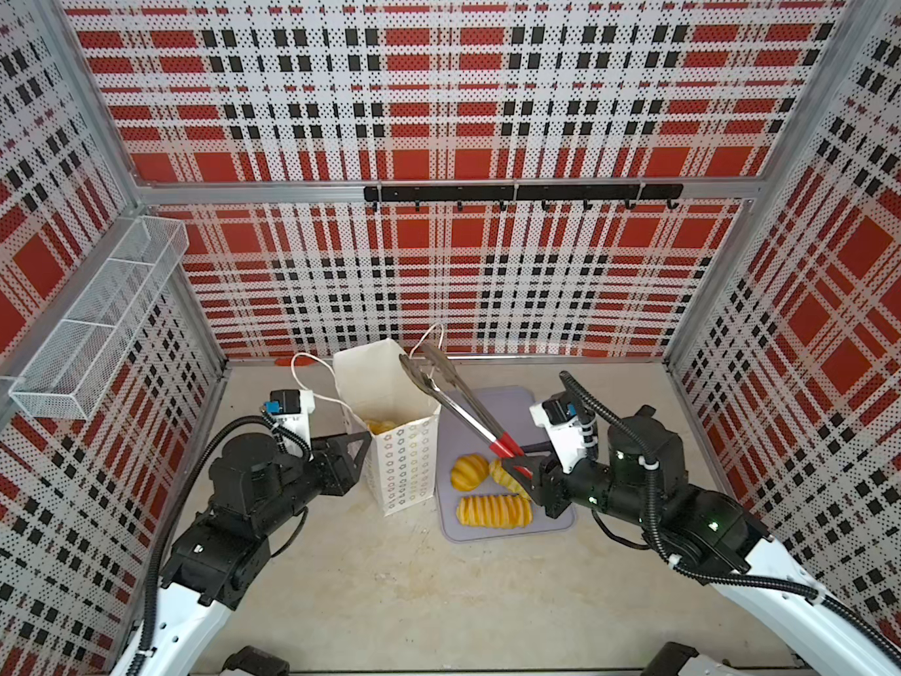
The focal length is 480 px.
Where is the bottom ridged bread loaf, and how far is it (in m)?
(477, 511), 0.919 m
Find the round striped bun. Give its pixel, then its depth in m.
(469, 470), 0.980 m
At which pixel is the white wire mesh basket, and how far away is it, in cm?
(67, 377), 69.4 cm
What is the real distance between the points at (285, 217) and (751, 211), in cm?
91.8
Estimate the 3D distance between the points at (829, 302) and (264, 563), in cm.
94.9
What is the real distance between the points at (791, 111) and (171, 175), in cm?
111.4
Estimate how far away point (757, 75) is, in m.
0.784
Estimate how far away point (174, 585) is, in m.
0.468
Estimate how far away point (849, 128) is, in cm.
75.6
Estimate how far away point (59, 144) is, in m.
0.748
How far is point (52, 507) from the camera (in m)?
0.723
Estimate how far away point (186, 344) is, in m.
1.138
